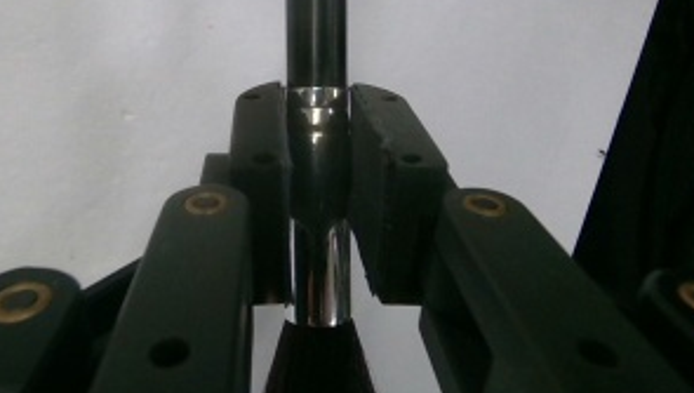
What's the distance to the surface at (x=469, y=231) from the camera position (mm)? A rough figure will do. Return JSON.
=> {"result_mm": 75}
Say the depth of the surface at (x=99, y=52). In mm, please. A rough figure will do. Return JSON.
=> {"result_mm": 154}
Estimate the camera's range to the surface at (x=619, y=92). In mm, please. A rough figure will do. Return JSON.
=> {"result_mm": 204}
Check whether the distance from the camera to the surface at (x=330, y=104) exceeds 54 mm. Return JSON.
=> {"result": true}
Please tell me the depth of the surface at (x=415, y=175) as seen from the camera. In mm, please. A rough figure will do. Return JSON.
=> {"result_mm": 83}
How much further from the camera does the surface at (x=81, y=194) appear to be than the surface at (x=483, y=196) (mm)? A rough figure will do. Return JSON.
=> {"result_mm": 62}
